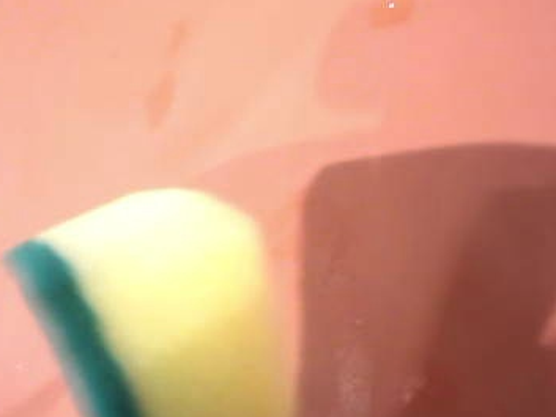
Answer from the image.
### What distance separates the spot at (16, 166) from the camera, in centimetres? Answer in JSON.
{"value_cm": 32.6}

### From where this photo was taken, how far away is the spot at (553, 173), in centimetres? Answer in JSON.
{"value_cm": 14.1}

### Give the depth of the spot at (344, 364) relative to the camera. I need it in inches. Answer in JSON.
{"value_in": 6.7}

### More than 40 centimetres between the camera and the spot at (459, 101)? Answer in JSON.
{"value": false}

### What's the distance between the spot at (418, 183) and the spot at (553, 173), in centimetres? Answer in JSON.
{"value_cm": 3.1}

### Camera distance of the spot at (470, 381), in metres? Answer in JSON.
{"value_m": 0.146}

